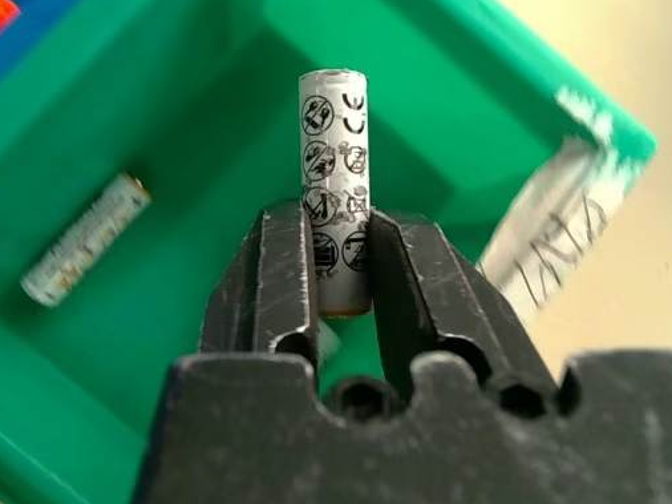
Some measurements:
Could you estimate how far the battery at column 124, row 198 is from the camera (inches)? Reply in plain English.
From the lens, the battery at column 124, row 198 is about 6.7 in away.
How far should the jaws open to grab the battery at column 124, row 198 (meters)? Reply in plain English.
A gripper closing on the battery at column 124, row 198 needs an opening of about 0.013 m.
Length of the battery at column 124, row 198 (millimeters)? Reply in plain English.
The longest visible dimension of the battery at column 124, row 198 is 48 mm.
